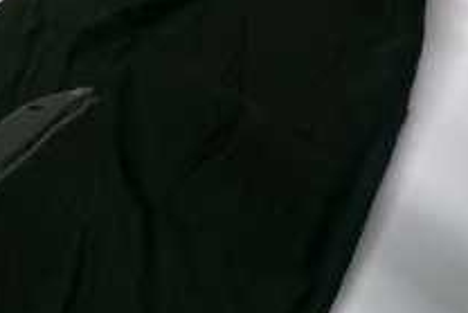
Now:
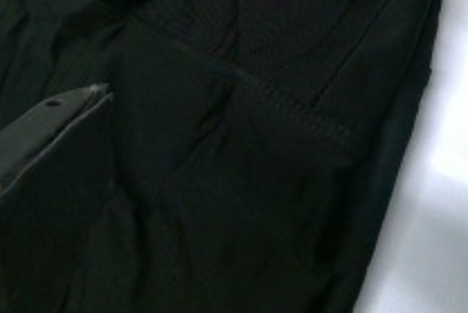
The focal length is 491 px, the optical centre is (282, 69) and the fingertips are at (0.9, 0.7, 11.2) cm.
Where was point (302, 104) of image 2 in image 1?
[300, 133]
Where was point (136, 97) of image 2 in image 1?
[146, 111]
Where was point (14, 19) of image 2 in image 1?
[30, 24]
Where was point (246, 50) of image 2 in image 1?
[252, 79]
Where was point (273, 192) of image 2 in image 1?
[269, 207]
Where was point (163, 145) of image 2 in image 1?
[171, 156]
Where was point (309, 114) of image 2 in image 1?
[305, 142]
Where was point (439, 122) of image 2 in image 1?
[413, 156]
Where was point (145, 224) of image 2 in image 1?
[152, 225]
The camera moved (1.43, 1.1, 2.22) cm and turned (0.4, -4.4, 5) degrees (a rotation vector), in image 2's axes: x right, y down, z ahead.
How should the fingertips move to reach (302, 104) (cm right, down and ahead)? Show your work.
In image 1: (300, 133)
Lens distortion: small
With the camera's turn undone = (300, 133) rotated by (-0.4, 4.4, -5) degrees = (344, 133)
Shift in x = 344 − 302 = 42 px
Pixels from centre = 344 − 282 = 62 px
Depth = (focal length × move right − pixels from centre × move ahead) / shift = (491 × 1.43 − 62 × 2.22) / 42 = (702.13 − 137.64) / 42 = 564.49 / 42 = 13.4 cm
Right of the camera = (x − centre x) × depth / focal length = (302 − 282) × 13.4 / 491 = 0.5 cm
Down from the camera = (y − centre y) × depth / focal length = (104 − 69) × 13.4 / 491 = 1.0 cm
From the fingertips = (right, down, depth) − fingertips = (0.5, 1.0, 13.4) − (0.9, 0.7, 11.2) = (-0.4, 0.3, 2.2) cm
Between the fingers? no
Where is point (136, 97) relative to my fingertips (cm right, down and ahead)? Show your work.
In image 1: (146, 111)
Lens distortion: small
With the camera's turn undone = (146, 111) rotated by (-0.4, 4.4, -5) degrees = (190, 124)
Shift in x = 190 − 136 = 54 px
Pixels from centre = 190 − 282 = -92 px
Depth = (focal length × move right − pixels from centre × move ahead) / shift = (491 × 1.43 − (-92) × 2.22) / 54 = (702.13 − (-204.24)) / 54 = 906.37 / 54 = 16.8 cm
Right of the camera = (x − centre x) × depth / focal length = (136 − 282) × 16.8 / 491 = -5.0 cm
Down from the camera = (y − centre y) × depth / focal length = (97 − 69) × 16.8 / 491 = 1.0 cm
From the fingertips = (right, down, depth) − fingertips = (-5.0, 1.0, 16.8) − (0.9, 0.7, 11.2) = (-5.9, 0.3, 5.6) cm
Between the fingers? no
